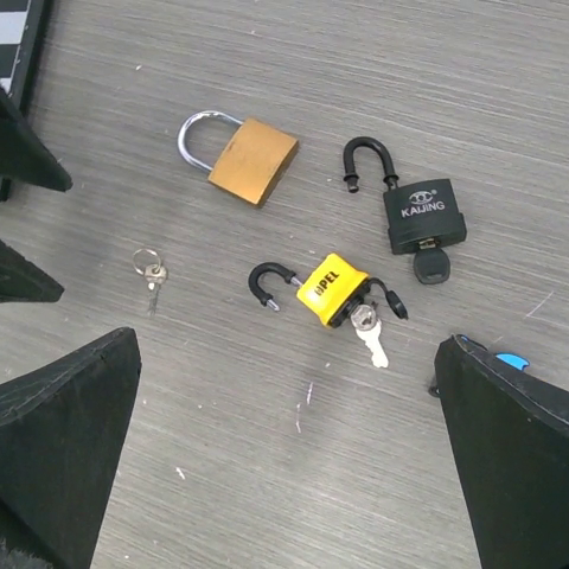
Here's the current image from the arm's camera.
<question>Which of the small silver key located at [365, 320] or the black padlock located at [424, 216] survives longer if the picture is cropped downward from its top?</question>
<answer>The small silver key.</answer>
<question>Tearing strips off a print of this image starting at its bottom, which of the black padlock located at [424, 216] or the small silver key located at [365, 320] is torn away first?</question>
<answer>The small silver key.</answer>
